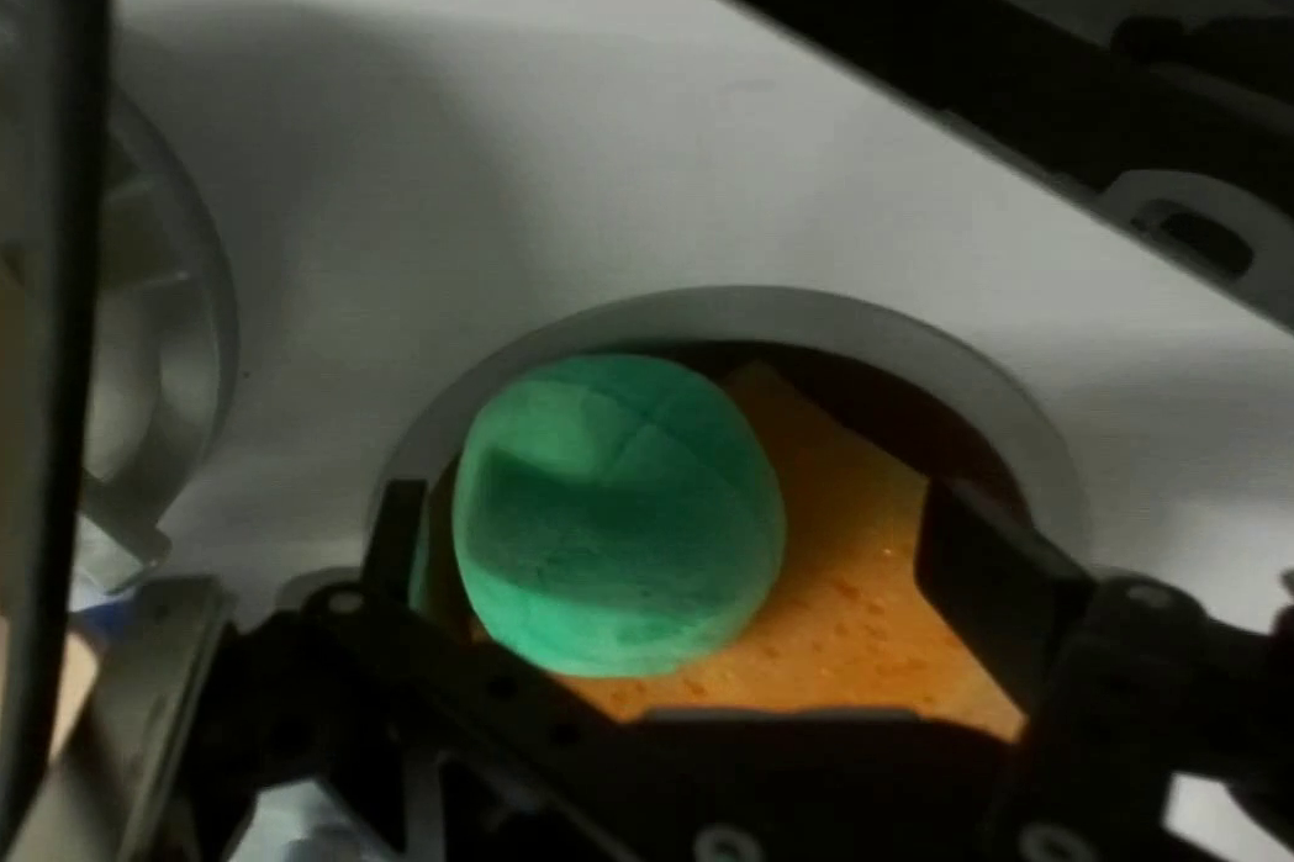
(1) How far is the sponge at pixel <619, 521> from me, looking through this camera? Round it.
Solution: Its depth is about 0.16 metres.
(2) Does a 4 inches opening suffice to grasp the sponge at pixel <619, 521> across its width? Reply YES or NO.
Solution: YES
